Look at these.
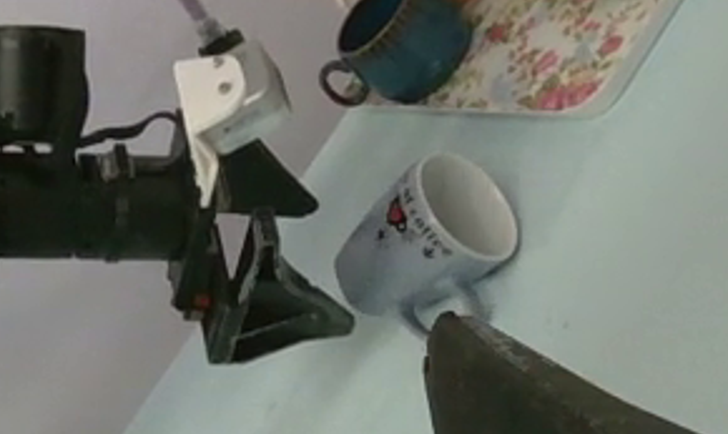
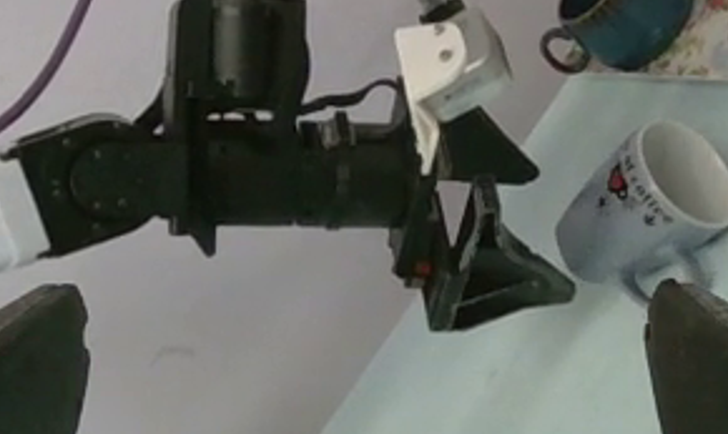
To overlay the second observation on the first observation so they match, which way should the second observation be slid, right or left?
left
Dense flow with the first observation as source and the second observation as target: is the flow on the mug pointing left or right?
right
